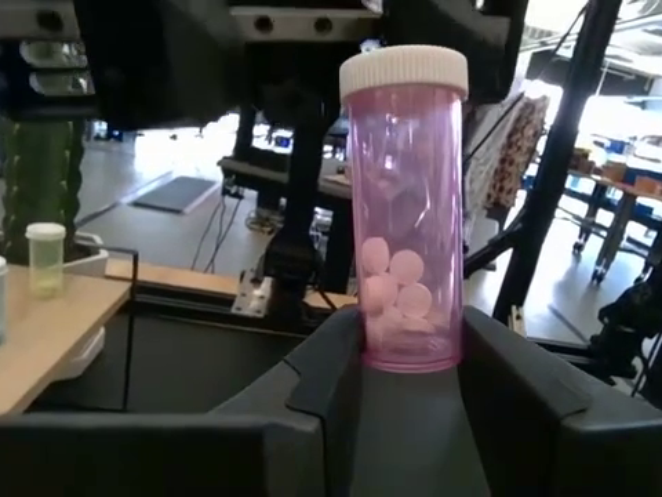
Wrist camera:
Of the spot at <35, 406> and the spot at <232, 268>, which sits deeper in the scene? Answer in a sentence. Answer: Comparing the spot at <232, 268> and the spot at <35, 406>, the more distant object is the spot at <232, 268>.
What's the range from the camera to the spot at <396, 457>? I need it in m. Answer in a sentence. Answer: In this image, the depth of the spot at <396, 457> is roughly 0.486m.
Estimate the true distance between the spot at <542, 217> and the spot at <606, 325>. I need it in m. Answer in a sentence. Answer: From the spot at <542, 217> to the spot at <606, 325> it is 0.279m.
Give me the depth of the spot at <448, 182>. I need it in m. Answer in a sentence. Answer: The spot at <448, 182> lies at roughly 0.093m from the camera.
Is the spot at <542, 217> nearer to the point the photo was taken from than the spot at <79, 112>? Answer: Nope
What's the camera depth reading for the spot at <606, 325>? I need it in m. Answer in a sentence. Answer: The depth at the spot at <606, 325> is 0.772m.
